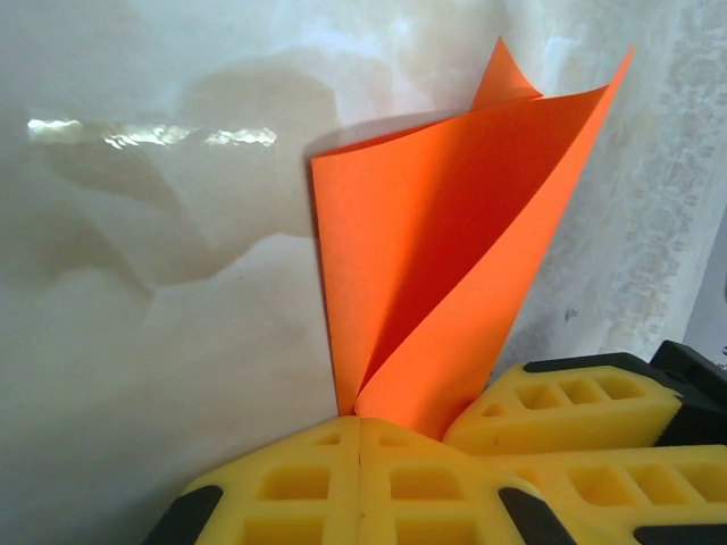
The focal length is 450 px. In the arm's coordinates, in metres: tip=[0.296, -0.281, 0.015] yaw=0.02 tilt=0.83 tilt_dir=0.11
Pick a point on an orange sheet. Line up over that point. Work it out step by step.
Orange sheet: pixel (440, 212)
Where the gripper would land: (350, 433)
Gap right in the picture ≈ 0.019 m
Gap up in the picture ≈ 0.046 m
Picture right, in the arm's axes = (cos(yaw), sin(yaw)) = (cos(0.02), sin(0.02)) = (1.000, 0.020)
Picture up, in the arm's axes = (-sin(yaw), cos(yaw)) = (-0.020, 1.000)
Move = gap right × picture right + gap up × picture up = 0.019 × (1.000, 0.020) + 0.046 × (-0.020, 1.000) = (0.018, 0.046) m
Goal = tip + move = (0.296, -0.281) + (0.018, 0.046) = (0.314, -0.235) m
Length of the move = √(0.018² + 0.046²) = 0.049 m
Lined up already (within 0.02 m)? 0.049 ≥ 0.02, so no
